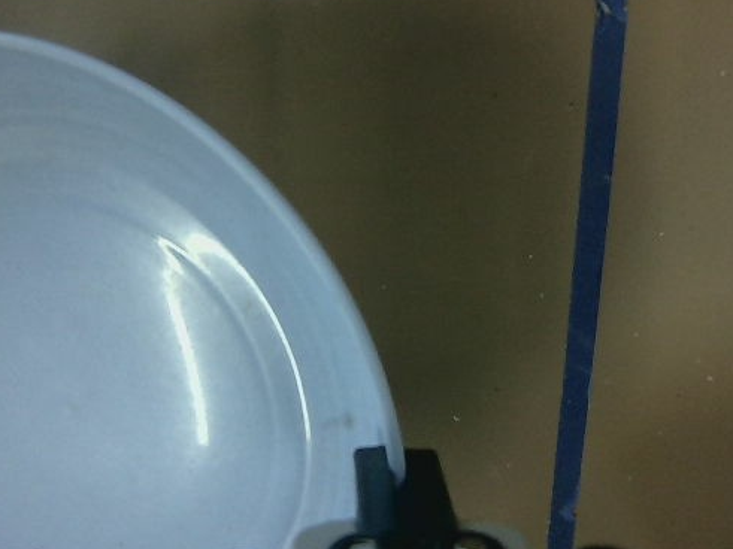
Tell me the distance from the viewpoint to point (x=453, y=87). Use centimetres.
22.9
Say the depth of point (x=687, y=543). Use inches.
10.8
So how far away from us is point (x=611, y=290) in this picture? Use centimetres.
24.5
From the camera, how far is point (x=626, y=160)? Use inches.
9.1
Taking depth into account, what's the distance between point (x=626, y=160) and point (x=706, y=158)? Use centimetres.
2.5
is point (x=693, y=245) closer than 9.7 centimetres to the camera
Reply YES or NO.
NO
